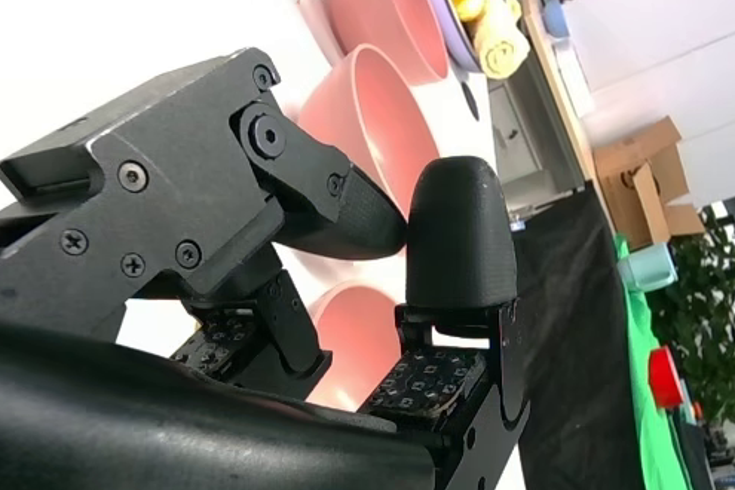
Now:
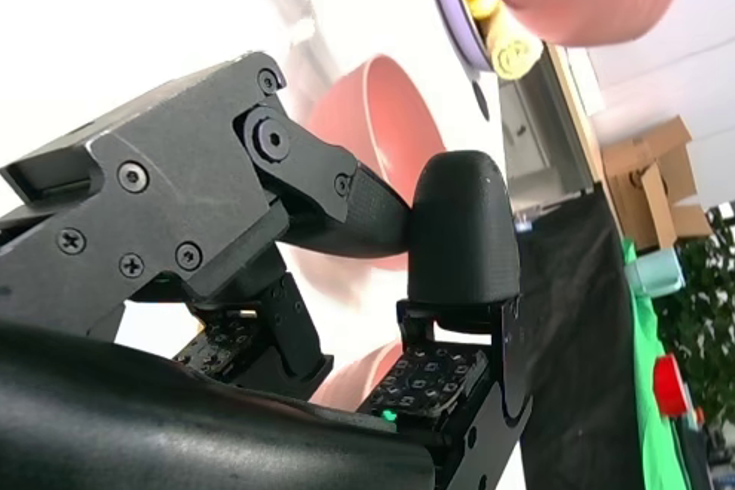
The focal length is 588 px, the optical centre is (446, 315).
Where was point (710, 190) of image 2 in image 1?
[702, 189]
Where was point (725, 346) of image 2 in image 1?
[722, 345]
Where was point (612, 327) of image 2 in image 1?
[606, 321]
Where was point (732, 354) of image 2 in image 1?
[730, 352]
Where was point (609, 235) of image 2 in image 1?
[601, 232]
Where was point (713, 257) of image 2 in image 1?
[708, 256]
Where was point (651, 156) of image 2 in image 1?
[642, 157]
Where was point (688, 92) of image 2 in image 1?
[677, 93]
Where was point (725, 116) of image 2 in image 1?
[714, 115]
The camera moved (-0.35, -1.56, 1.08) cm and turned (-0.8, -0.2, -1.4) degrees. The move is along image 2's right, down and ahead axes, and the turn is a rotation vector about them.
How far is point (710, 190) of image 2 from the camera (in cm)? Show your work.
Same point in image 1: (702, 189)
Lens distortion: small
Without the rotation = (702, 189) rotated by (0.8, 0.2, 1.4) degrees = (708, 187)
Parallax in y = 187 − 190 = -3 px, too small to triangulate
Depth ≈ 244.3 cm
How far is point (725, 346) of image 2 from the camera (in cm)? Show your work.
Same point in image 1: (722, 345)
Lens distortion: small
Without the rotation = (722, 345) rotated by (0.8, 0.2, 1.4) degrees = (724, 344)
Parallax in y = 344 − 346 = -2 px, too small to triangulate
Depth ≈ 354.2 cm
